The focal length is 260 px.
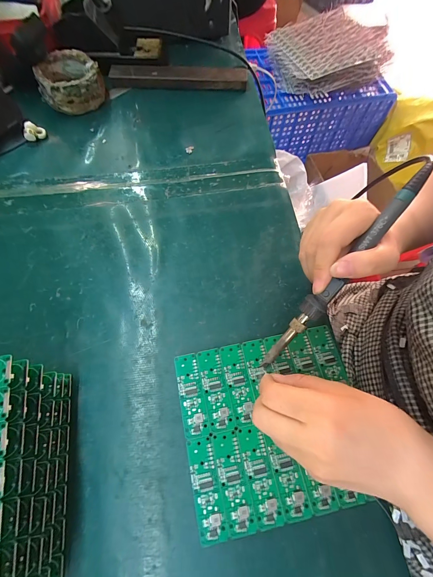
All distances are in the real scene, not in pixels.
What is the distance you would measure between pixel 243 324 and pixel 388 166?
44.24 inches

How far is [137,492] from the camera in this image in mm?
210

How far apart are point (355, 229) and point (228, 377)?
6.38 inches

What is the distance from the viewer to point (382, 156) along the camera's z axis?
1.02 m

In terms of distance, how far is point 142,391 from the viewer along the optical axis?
24.0 centimetres

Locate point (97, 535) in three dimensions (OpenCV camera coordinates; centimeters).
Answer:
(-9.1, 18.9, 19.9)

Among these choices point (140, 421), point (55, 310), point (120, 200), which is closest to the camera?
point (140, 421)

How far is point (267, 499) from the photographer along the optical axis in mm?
199

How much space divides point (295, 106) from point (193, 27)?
0.62m

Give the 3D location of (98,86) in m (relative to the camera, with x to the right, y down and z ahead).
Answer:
(-0.162, -0.278, 0.357)

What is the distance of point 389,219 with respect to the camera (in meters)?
0.20

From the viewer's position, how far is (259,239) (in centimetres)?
30.4

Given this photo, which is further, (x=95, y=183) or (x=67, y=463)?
(x=95, y=183)

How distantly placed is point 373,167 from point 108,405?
1228 millimetres

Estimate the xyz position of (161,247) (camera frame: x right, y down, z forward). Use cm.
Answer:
(-6.3, -4.7, 29.8)

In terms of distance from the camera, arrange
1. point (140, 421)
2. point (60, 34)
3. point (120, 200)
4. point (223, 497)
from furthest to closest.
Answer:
point (60, 34), point (120, 200), point (140, 421), point (223, 497)

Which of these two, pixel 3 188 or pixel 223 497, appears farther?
pixel 3 188

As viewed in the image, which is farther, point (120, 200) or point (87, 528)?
point (120, 200)

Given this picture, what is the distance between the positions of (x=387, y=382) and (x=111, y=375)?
0.30 m

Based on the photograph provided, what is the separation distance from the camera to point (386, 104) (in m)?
0.96

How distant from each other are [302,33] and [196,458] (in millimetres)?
1292

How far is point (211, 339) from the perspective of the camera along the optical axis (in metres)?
0.26

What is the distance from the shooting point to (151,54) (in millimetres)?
385
